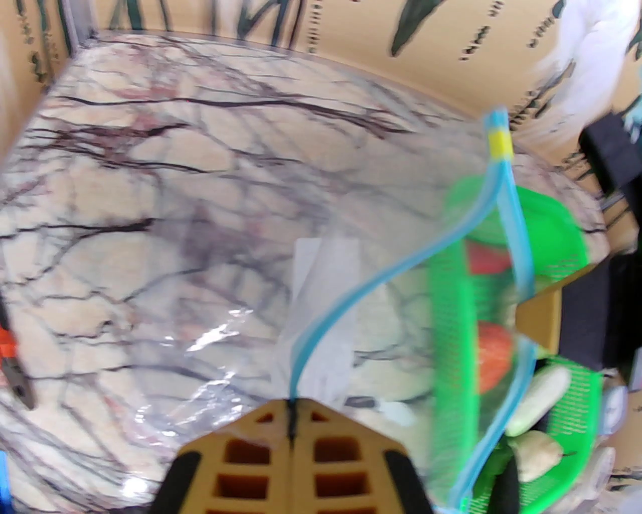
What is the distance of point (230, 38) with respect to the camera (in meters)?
0.44

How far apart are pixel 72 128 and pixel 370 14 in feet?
1.39

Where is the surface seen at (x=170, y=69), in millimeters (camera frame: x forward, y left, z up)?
(379, 163, 238)

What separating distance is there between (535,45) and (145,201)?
580mm

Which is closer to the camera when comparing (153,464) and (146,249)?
(153,464)

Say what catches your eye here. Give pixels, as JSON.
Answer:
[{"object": "light-blue zipper", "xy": [381, 281]}]

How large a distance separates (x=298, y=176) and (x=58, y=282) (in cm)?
27.4

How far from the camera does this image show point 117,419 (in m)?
0.23

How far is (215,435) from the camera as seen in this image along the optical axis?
0.224 ft

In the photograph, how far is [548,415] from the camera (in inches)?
10.88

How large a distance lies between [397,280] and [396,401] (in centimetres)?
12.5

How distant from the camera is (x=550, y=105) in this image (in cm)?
40.8

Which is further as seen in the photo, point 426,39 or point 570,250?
point 426,39

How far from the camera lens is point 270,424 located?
7.4 cm

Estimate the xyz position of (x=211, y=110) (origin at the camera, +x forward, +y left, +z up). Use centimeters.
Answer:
(36.5, 9.4, 16.1)

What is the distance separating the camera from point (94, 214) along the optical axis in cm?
29.4

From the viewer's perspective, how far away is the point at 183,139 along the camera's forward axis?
34.4 cm

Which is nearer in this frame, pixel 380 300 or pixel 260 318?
pixel 260 318
